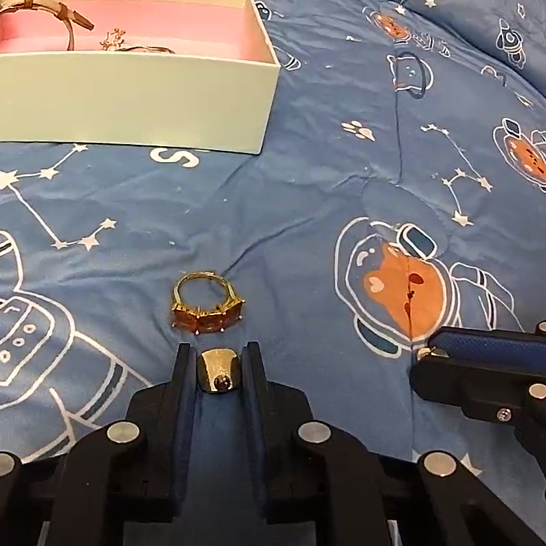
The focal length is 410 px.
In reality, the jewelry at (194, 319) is 24 millimetres wide.
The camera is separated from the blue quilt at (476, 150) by 254 millimetres.
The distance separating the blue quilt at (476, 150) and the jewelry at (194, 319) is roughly 251 millimetres.
